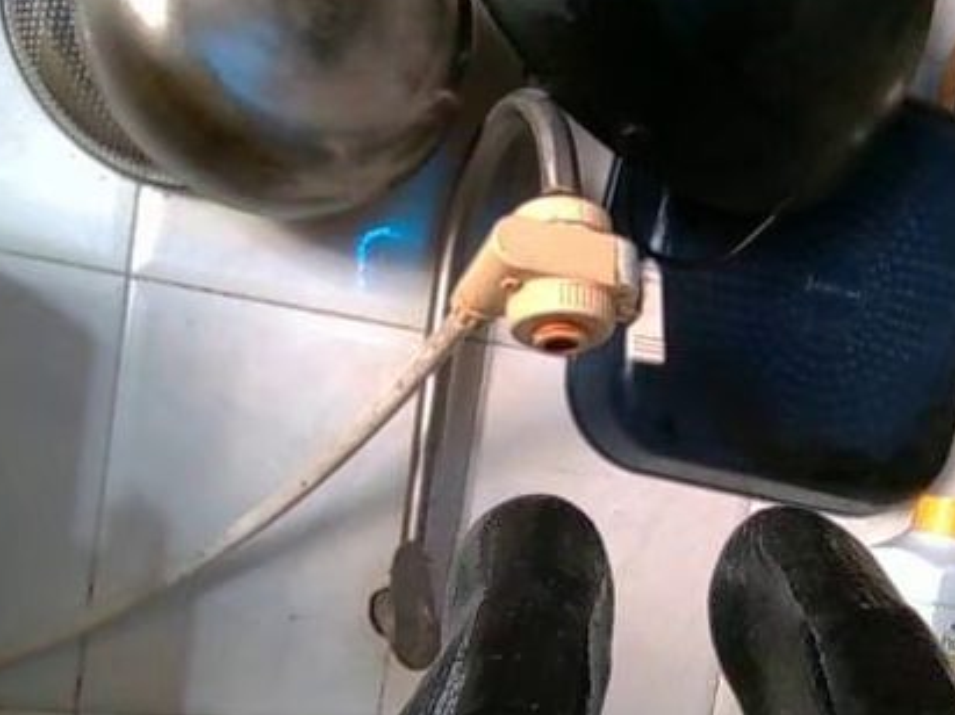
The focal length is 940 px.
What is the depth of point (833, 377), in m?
0.570
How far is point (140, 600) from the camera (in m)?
0.491
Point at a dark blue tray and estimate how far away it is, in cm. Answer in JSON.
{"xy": [814, 377], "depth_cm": 56.7}
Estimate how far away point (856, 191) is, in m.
0.550
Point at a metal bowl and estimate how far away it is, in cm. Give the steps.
Position in the image: (282, 70)
Edges: (96, 77), (461, 77)
Size in the image = 461 - 96 = 365 px
True size ≈ 15.7 cm
Depth = focal length · true size / size in the image = 940 · 15.7 / 365 = 40.4 cm
